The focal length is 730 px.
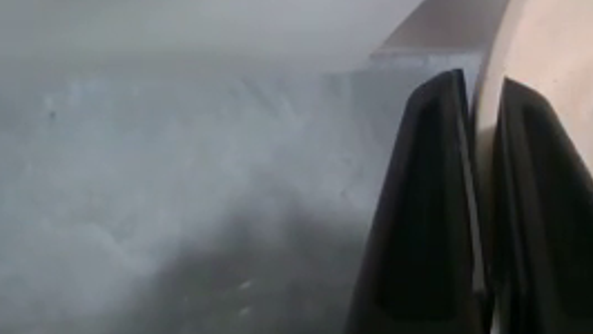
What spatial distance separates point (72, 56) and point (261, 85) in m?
0.253

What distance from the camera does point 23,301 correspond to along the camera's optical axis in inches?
30.01

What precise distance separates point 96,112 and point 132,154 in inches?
2.21

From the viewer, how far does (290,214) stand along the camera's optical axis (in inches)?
32.36

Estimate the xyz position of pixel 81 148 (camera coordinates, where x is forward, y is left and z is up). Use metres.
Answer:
(0.786, 0.213, 0.020)

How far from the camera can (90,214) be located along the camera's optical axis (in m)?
0.781

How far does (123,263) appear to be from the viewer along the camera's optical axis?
782mm

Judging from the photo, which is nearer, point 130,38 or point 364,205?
point 130,38

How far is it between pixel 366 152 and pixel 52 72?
34.8 centimetres

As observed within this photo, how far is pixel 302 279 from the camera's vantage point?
0.815 m

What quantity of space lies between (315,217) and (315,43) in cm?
25.0

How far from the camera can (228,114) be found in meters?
0.821

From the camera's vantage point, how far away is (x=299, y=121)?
83.8 centimetres

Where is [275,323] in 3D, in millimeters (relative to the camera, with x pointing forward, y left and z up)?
(803, 19, -168)

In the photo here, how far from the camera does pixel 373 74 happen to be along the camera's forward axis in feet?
2.851

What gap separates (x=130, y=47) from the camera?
61.6 cm

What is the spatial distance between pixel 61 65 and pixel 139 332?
284mm

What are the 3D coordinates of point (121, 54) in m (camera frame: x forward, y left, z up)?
(0.630, 0.140, 0.094)

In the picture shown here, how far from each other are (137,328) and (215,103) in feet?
0.808
